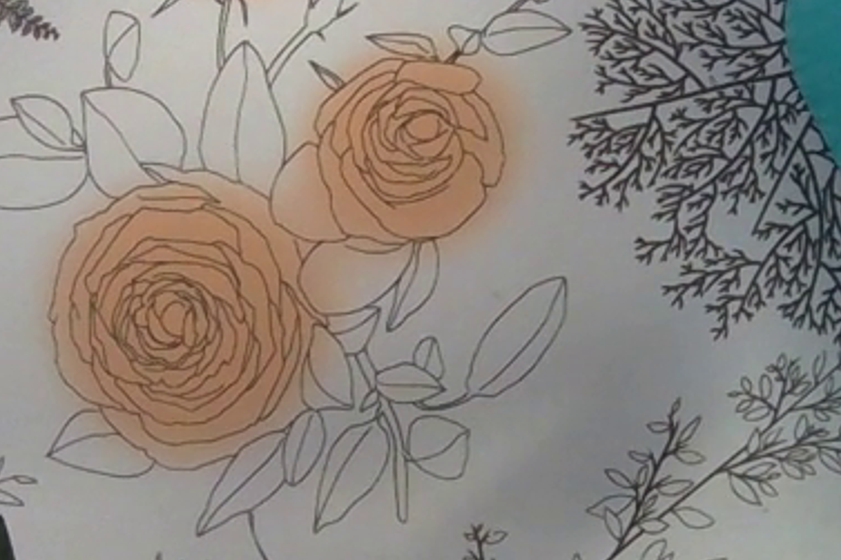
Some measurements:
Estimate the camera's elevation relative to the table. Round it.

14 centimetres.

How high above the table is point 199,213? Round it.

0 centimetres.

